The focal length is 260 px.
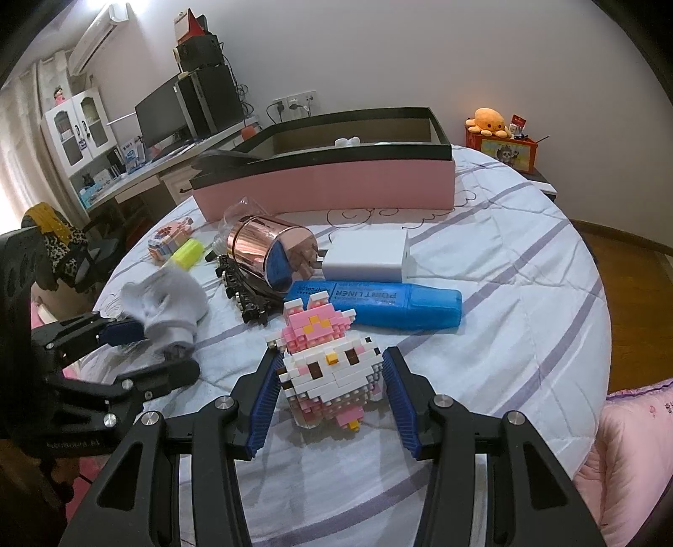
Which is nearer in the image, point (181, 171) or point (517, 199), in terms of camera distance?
point (517, 199)

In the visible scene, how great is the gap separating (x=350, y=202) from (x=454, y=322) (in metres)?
0.148

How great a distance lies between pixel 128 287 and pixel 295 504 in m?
0.155

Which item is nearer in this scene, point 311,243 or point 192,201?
point 311,243

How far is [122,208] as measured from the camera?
5.362ft

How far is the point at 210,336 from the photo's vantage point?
6.11 inches

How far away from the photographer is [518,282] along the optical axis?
13.2cm

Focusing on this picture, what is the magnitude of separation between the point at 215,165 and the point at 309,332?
0.205 metres

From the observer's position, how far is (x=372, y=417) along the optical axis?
0.102m

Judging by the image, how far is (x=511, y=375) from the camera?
0.316 ft

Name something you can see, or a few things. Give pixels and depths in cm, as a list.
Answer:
- blue highlighter (379, 303): 13.2 cm

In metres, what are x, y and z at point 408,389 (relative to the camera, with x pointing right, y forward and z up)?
(0.027, 0.082, -0.035)

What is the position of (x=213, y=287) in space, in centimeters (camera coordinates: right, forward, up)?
(-9.3, 19.1, 0.1)

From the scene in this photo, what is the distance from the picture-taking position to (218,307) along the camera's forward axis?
0.174 metres

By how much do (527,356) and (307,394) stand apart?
4.24 inches

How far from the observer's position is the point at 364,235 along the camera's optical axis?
163 mm

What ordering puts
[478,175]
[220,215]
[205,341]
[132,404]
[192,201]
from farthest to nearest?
[192,201]
[220,215]
[478,175]
[205,341]
[132,404]

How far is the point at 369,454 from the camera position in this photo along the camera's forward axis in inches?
3.56
